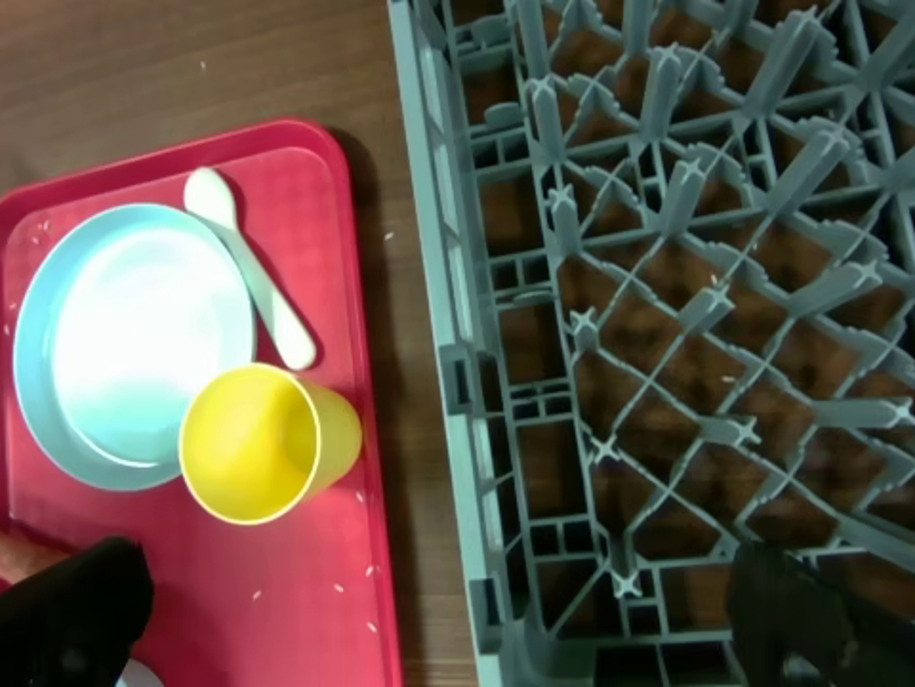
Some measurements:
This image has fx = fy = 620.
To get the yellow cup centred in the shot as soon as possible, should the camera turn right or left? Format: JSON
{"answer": "left"}
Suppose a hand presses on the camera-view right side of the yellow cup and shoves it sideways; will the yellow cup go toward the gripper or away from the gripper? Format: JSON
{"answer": "away from the gripper"}
